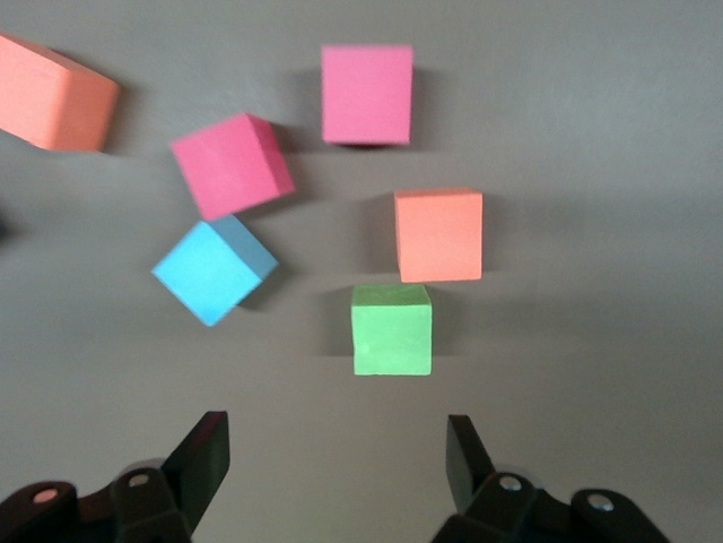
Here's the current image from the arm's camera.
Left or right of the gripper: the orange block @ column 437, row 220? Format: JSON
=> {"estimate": "right"}
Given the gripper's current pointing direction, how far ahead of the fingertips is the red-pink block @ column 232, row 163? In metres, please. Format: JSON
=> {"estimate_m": 0.155}
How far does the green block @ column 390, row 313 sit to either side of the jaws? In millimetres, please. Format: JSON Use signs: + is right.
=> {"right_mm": 29}
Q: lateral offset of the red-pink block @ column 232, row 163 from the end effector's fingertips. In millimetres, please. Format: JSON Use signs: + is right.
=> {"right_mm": -83}
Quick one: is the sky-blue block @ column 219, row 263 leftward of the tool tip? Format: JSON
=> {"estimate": true}
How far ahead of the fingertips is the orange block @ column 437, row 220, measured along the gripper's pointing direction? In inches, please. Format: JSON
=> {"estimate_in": 6.3}
